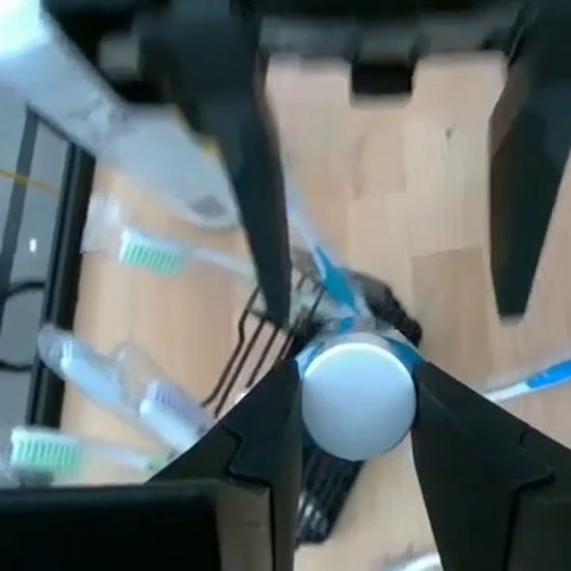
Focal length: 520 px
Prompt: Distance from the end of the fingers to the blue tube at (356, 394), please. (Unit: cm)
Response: 1.7 cm.

